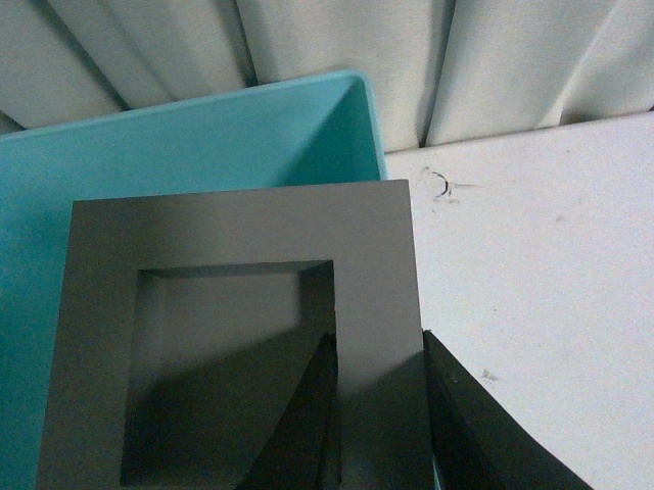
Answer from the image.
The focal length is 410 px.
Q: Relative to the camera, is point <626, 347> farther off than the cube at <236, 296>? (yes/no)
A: Yes
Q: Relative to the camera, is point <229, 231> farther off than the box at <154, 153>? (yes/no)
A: No
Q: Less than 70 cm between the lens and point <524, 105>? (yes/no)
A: Yes
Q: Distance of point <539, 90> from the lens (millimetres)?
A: Approximately 271 mm
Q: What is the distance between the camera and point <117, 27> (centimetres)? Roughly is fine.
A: Approximately 20 cm
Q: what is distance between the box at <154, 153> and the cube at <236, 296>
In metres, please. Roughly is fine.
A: Approximately 0.19 m
